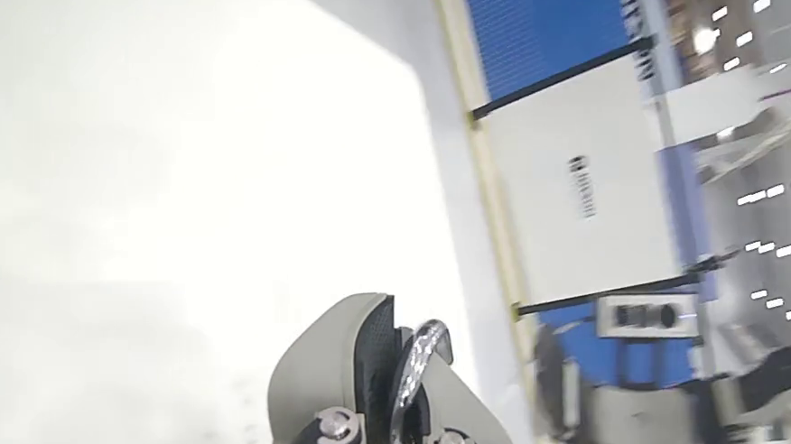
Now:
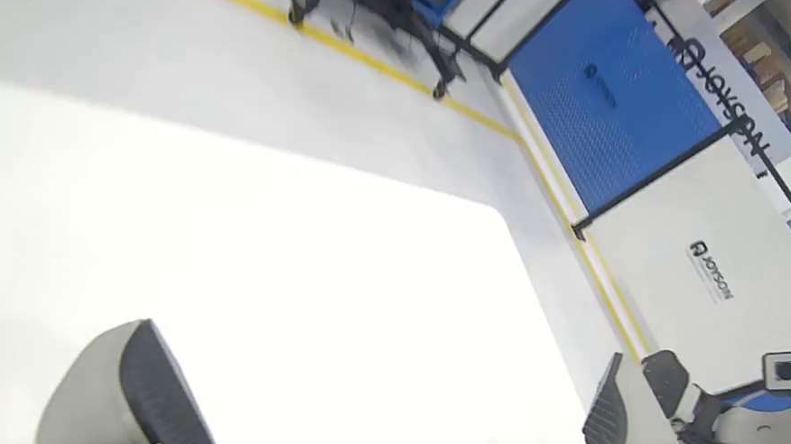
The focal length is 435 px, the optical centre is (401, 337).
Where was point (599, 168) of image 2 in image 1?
[510, 52]
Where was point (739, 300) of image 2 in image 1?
[599, 220]
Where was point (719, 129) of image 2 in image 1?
[624, 45]
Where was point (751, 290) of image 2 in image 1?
[609, 213]
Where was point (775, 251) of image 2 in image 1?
[638, 180]
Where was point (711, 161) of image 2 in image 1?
[609, 76]
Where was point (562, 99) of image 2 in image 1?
out of view
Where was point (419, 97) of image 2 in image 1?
out of view
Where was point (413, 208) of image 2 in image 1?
[318, 40]
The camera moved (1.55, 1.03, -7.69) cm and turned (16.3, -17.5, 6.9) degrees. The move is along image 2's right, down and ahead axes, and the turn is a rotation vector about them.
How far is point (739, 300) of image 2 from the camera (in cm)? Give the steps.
Match in image 1: (599, 220)
Lens distortion: too large to triangulate
Depth by eye ≈ 240.3 cm
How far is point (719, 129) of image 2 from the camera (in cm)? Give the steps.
Match in image 1: (624, 45)
Lens distortion: too large to triangulate
Depth by eye ≈ 238.4 cm
